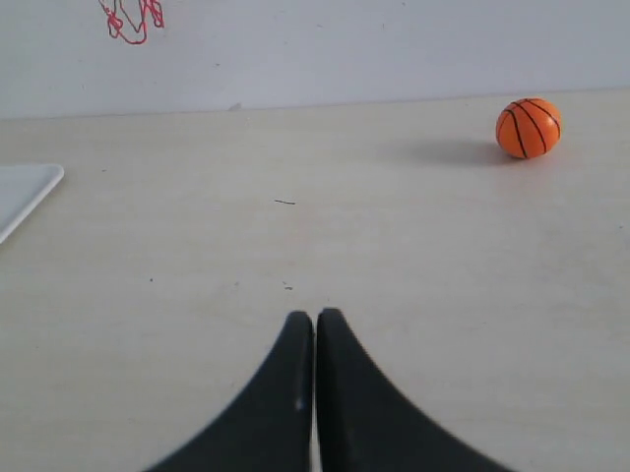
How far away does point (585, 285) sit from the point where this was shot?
approximately 31.9 cm
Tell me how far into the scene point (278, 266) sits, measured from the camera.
approximately 36.0 cm
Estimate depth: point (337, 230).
approximately 38.9 cm
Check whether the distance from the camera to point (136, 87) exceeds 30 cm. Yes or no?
yes
